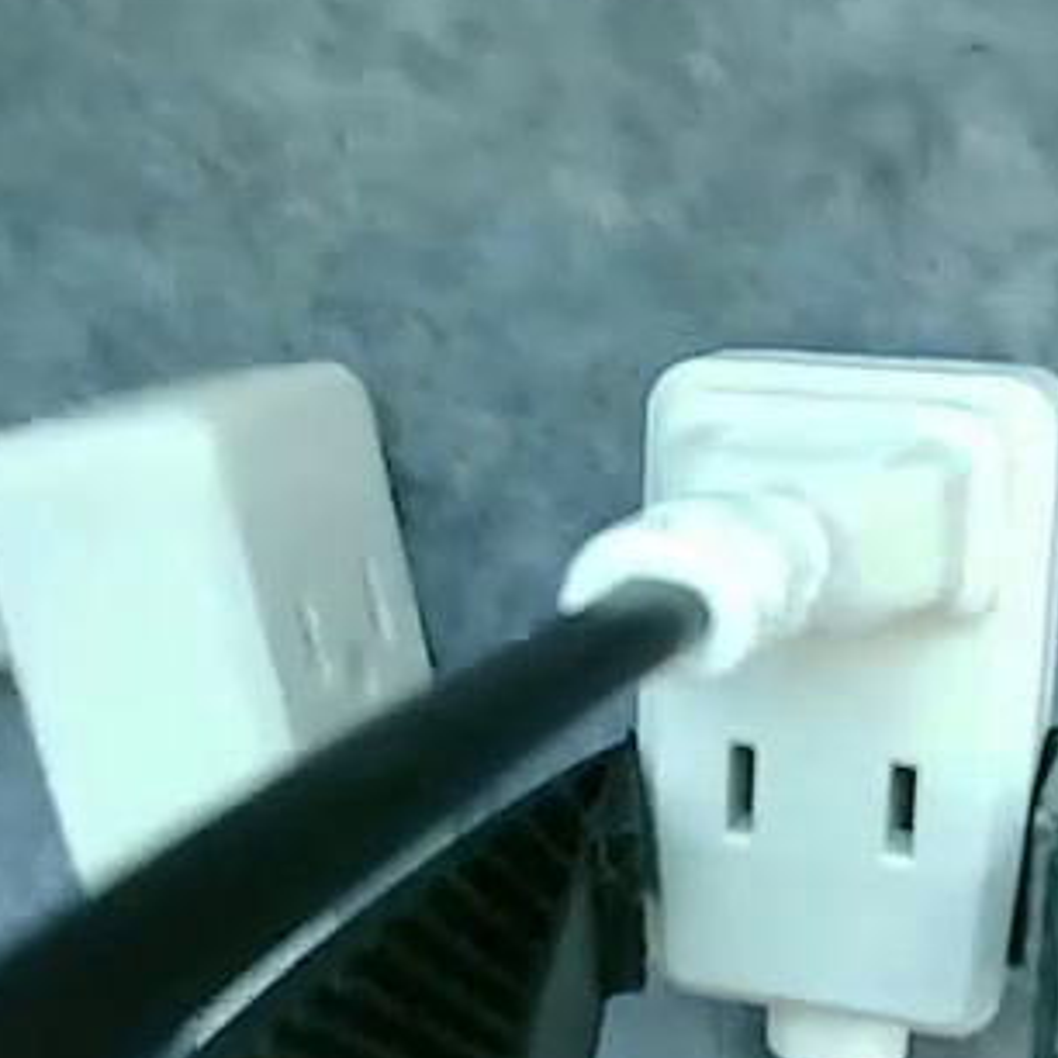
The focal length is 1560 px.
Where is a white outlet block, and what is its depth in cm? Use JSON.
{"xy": [838, 783], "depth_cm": 11.9}
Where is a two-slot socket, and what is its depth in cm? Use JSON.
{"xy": [738, 755], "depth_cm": 12.3}
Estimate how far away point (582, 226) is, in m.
0.128
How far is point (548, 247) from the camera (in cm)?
12.9
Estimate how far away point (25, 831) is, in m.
0.148
